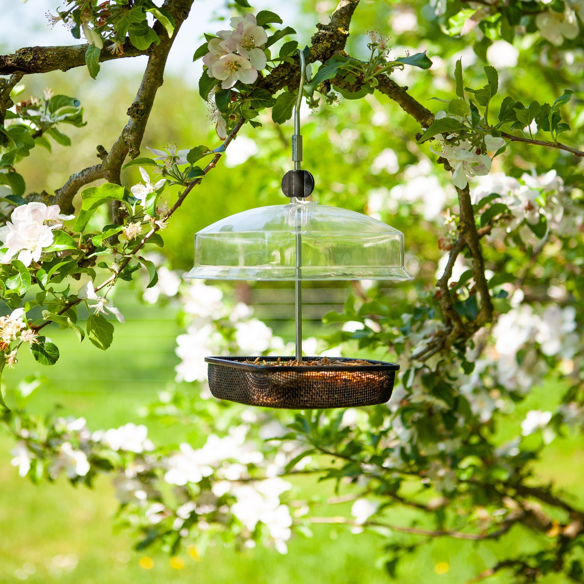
1. In this photo, does point x=408, y=322 lie less than 2.7 meters from the point the shot was taken from?
yes
2. Say whether the clear plastic dome is located less than 1.9 meters from the camera that shot this.
yes
3. Compute the depth of point x=114, y=192 in camera coordinates.
0.95 meters, roughly.
4. Please report the distance between the lens and the hanging bird feeder.
Approximately 0.99 meters.
5. Give me the depth of the wire mesh basket.
I'd say 0.95 meters.
6. What's the depth of the seed tray rim in this frame?
Around 0.95 meters.
7. Depth of the metal support rod at pixel x=299, y=219 from the viewer?
1.00 meters, roughly.
8. Estimate the distance between the camera and the twig at pixel x=155, y=226.
Looks like 0.97 meters.
